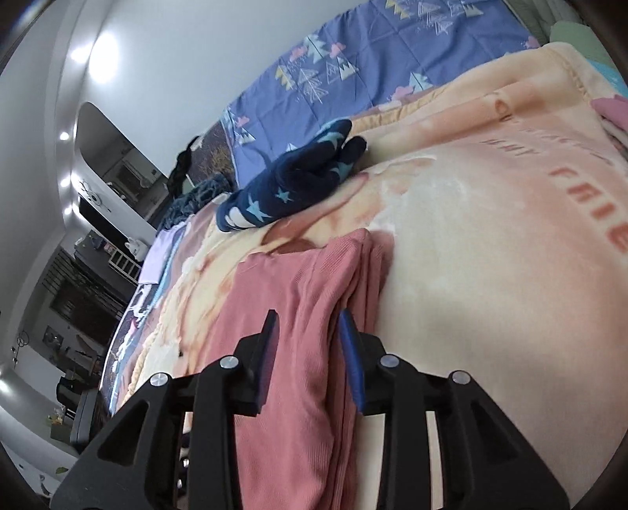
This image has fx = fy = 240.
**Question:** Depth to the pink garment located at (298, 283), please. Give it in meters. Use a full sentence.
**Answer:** The depth of the pink garment located at (298, 283) is 0.229 m.

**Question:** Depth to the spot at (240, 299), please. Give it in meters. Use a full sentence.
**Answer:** The depth of the spot at (240, 299) is 0.272 m.

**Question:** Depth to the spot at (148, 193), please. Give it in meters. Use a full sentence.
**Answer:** The depth of the spot at (148, 193) is 3.358 m.

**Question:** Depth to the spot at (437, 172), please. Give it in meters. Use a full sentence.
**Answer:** The depth of the spot at (437, 172) is 0.227 m.

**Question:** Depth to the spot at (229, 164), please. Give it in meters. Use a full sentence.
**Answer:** The depth of the spot at (229, 164) is 1.224 m.

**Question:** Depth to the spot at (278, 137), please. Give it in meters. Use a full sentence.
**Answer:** The depth of the spot at (278, 137) is 1.005 m.

